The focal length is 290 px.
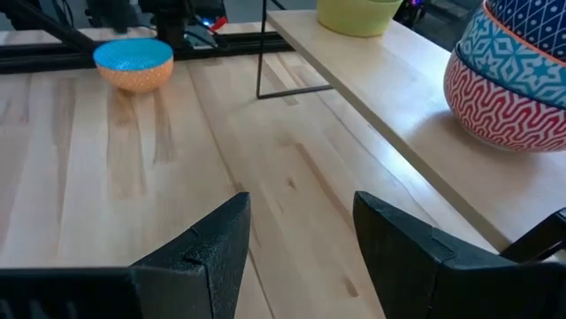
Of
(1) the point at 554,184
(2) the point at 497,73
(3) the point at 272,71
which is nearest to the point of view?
(2) the point at 497,73

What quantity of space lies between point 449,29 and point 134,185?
3.838 metres

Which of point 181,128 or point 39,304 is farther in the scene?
point 181,128

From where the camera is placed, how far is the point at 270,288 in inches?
10.94

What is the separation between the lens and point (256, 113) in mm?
481

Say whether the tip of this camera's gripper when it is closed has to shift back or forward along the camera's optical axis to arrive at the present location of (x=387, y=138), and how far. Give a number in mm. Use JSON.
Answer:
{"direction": "forward", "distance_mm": 131}

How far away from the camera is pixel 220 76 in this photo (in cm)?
55.6

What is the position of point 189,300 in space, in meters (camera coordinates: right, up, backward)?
(-0.015, -0.024, -0.048)

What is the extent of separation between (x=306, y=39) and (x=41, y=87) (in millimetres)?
439

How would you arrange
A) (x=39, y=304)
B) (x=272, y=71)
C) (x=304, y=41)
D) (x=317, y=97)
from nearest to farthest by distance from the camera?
(x=39, y=304) → (x=304, y=41) → (x=317, y=97) → (x=272, y=71)

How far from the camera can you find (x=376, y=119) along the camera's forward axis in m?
0.250

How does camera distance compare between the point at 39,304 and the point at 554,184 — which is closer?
the point at 39,304

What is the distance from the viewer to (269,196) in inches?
14.13

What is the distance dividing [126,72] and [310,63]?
0.282 metres

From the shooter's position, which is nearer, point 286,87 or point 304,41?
point 304,41

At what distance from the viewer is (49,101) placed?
44.3 centimetres

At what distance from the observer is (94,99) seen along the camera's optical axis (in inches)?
18.11

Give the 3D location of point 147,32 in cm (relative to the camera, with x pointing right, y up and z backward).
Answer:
(-30.2, 28.5, -64.5)

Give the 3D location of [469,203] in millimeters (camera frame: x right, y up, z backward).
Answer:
(123, -29, -187)

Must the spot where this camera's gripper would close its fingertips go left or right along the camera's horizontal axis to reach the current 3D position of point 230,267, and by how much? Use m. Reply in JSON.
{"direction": "left", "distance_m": 0.024}

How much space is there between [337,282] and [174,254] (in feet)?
0.866

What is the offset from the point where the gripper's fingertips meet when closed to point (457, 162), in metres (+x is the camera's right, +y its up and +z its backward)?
(0.122, 0.016, -0.106)

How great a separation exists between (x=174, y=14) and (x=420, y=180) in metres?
0.509

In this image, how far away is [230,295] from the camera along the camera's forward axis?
77mm

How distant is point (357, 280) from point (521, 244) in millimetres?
167

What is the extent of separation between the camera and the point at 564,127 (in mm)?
178

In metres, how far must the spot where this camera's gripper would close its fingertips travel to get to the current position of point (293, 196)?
0.256
